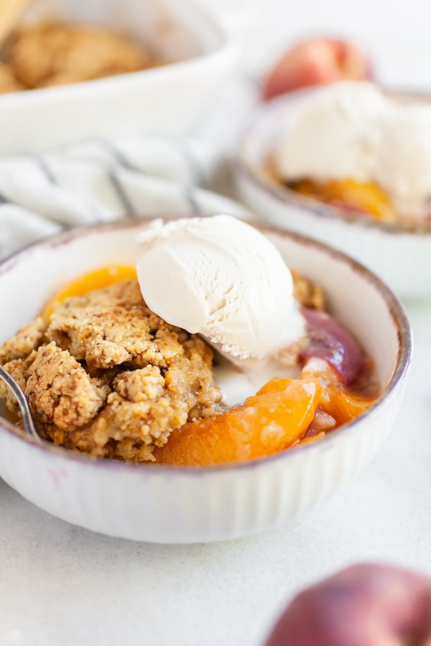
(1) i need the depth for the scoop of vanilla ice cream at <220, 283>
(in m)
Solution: Maybe 0.341 m.
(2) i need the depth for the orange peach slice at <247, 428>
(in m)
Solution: Maybe 0.311 m.
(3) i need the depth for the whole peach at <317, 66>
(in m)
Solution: Maybe 0.574 m.
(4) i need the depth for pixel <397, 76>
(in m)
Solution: Maybe 0.678 m.
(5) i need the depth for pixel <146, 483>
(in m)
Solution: Maybe 0.284 m.
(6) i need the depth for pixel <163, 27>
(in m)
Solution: Maybe 0.545 m.
